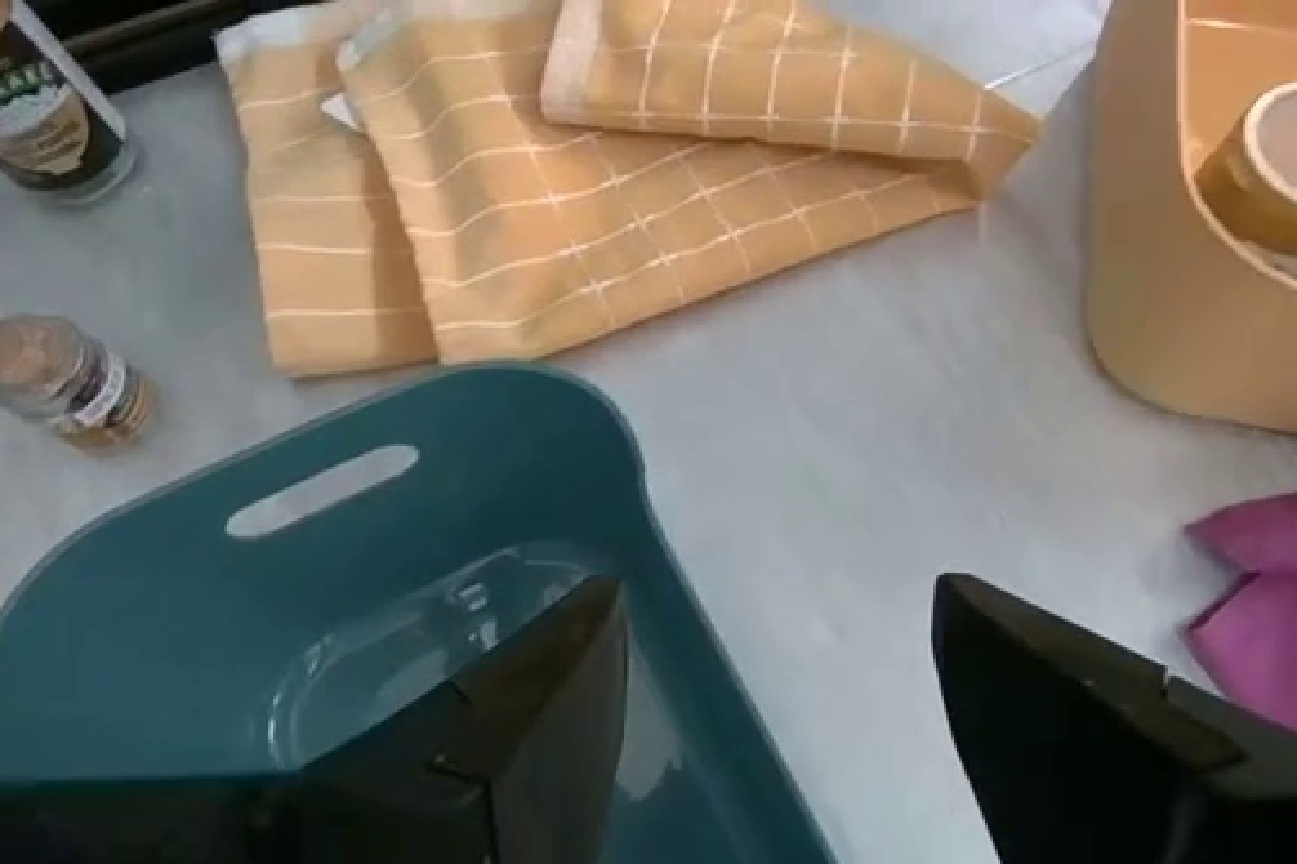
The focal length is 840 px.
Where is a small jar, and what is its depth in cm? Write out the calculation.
Position in the image: (68, 385)
Edges: (40, 423), (86, 336)
Size in pixels = sqrt((86 - 40)**2 + (423 - 336)**2) = 98 px
True size ~ 3.9 cm
Distance = focal length * true size / size in pixels = 840 * 3.9 / 98 = 33.4 cm
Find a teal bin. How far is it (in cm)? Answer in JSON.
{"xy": [217, 633], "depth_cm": 28.0}
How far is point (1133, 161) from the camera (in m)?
0.33
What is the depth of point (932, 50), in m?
0.46
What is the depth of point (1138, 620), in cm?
34.1
